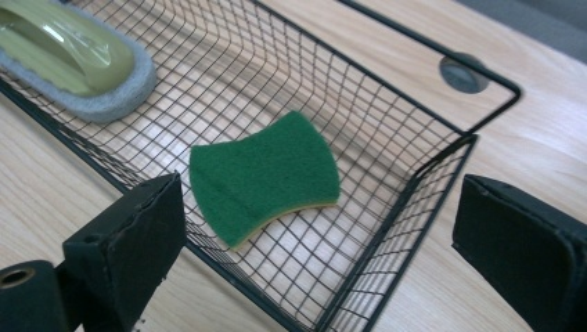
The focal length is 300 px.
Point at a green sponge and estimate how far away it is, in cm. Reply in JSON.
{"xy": [265, 177], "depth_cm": 20.9}
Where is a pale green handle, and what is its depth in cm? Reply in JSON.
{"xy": [76, 58], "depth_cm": 21.4}
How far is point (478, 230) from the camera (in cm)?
8.1
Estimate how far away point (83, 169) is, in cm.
23.3
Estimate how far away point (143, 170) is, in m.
0.233
